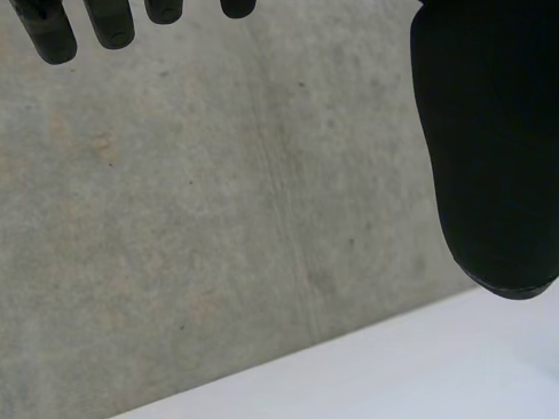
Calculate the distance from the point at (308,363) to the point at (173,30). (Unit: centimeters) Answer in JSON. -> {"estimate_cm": 55.7}
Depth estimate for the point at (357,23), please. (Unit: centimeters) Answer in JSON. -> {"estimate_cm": 73.6}
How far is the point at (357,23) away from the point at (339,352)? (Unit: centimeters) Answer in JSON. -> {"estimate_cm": 53.8}
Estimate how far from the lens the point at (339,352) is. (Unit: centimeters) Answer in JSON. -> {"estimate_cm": 73.7}
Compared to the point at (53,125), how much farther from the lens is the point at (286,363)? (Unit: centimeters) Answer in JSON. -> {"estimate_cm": 10.6}
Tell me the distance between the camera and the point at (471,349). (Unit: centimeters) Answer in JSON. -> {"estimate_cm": 68.8}
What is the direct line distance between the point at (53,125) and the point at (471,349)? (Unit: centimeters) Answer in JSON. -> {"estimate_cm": 69.7}
